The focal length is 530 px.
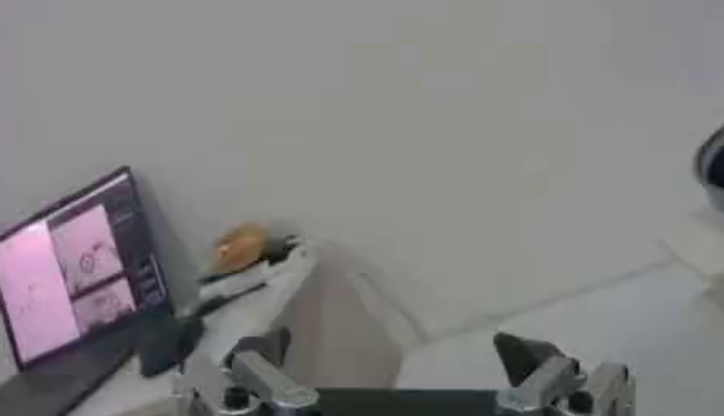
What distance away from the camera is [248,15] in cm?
74.2

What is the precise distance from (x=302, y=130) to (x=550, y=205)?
36.7 centimetres

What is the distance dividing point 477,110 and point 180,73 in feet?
1.46

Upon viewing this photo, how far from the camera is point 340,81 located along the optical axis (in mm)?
737

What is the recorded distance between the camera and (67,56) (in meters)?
0.83

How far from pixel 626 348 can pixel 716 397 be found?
12.4cm

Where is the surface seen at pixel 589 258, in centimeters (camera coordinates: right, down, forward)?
(31.6, 6.9, 72.0)

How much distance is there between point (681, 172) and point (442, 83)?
1.068ft

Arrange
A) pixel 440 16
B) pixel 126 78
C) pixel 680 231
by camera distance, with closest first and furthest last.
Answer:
pixel 680 231 < pixel 440 16 < pixel 126 78

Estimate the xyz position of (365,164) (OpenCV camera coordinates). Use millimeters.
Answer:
(6, -63, 763)

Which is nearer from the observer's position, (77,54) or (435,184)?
(435,184)

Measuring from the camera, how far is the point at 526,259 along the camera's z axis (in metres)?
0.74

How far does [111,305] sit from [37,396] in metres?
0.18

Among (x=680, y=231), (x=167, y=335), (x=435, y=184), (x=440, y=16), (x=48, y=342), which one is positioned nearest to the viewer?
(x=680, y=231)

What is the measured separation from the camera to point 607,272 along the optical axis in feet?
2.36

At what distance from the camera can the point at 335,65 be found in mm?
732

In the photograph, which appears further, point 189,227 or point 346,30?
point 189,227

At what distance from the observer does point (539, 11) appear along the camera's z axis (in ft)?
2.12

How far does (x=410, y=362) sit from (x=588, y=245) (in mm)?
312

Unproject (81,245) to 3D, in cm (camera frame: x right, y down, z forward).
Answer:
(-47.0, 6.3, 88.1)

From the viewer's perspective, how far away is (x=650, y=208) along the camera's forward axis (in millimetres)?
680

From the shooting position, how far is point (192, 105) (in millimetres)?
804

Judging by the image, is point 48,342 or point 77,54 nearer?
point 77,54
